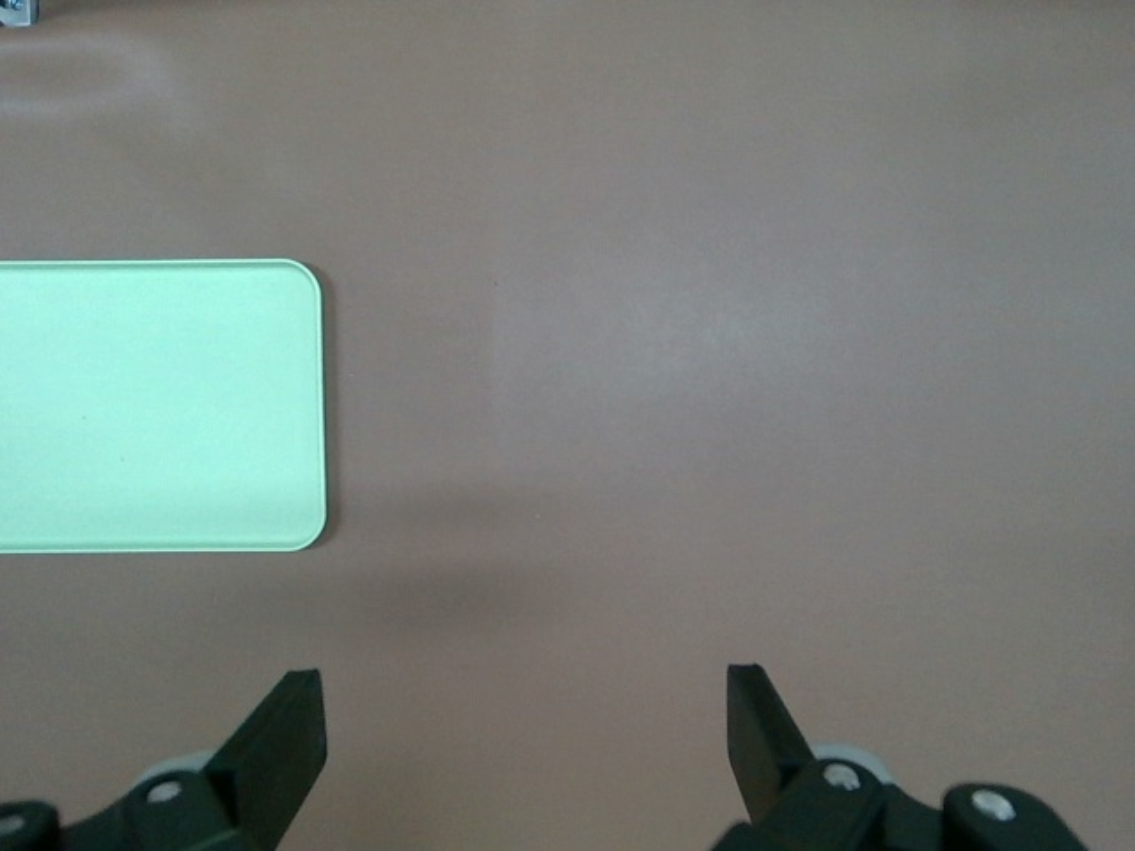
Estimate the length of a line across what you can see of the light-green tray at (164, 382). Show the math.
Actual size ≈ 26.9 cm
Edge pixels: (163, 261), (163, 550)
Size in the image = 550 - 261 = 289 px
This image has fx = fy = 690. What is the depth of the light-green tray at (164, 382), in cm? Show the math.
Distance from the camera = focal length * actual size / size in the image = 690 * 26.9 / 289 = 64.2 cm
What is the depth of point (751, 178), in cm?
62.3
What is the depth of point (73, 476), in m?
0.64
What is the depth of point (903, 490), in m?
0.64
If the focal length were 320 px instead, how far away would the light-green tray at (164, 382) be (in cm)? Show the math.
Distance from the camera = focal length * actual size / size in the image = 320 * 26.9 / 289 = 29.8 cm
